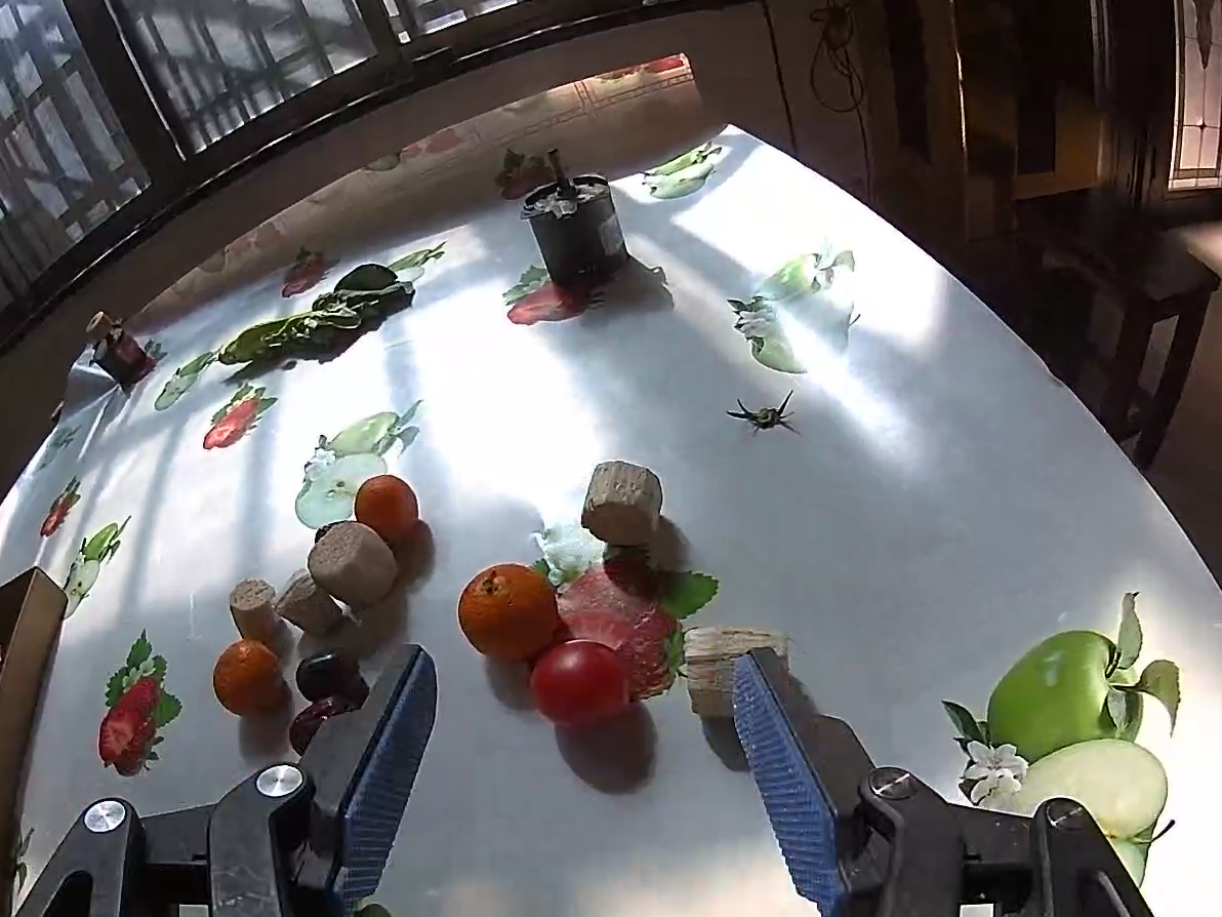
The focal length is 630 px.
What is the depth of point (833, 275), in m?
0.30
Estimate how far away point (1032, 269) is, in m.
0.95
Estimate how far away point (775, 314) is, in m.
0.32
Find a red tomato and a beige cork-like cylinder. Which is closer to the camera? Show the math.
Red tomato: at (581, 680), depth ≈ 18.6 cm
Beige cork-like cylinder: at (621, 500), depth ≈ 22.7 cm
Comparison: 18.6 < 22.7
Closer to the camera: red tomato
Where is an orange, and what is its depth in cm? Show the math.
Position in the image: (507, 606)
Opposite edges: (458, 611), (557, 611)
Span in the image = 557 - 458 = 99 px
True span ≈ 3.5 cm
Distance = focal length · true span / span in the image = 630 · 3.5 / 99 = 22.3 cm
